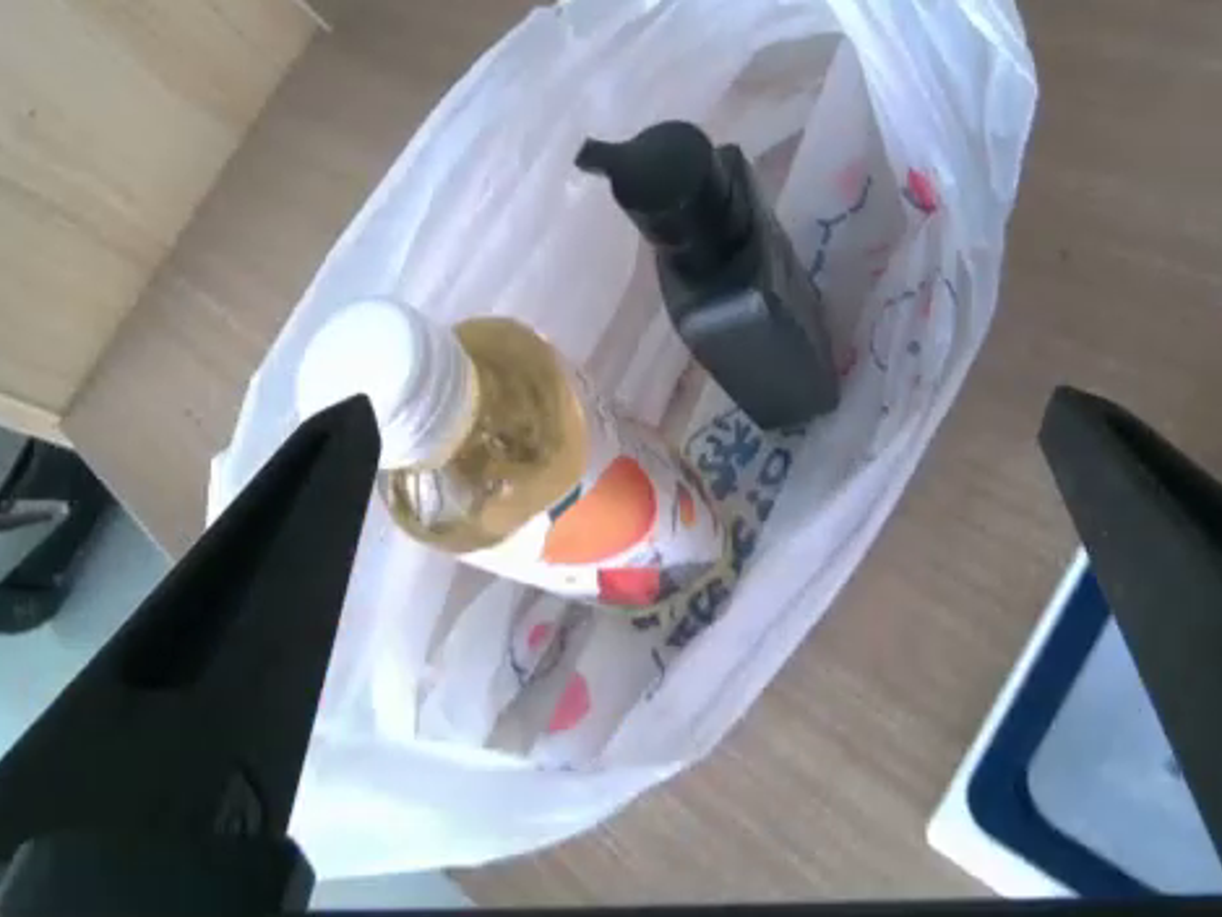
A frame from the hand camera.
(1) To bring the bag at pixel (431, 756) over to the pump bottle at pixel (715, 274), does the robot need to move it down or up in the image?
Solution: Up
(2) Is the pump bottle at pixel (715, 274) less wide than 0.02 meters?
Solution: No
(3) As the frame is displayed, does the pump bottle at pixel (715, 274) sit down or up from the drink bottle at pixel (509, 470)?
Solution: Up
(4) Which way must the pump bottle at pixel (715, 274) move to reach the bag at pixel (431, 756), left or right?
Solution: Left
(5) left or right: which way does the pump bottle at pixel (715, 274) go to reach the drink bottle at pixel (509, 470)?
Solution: Left
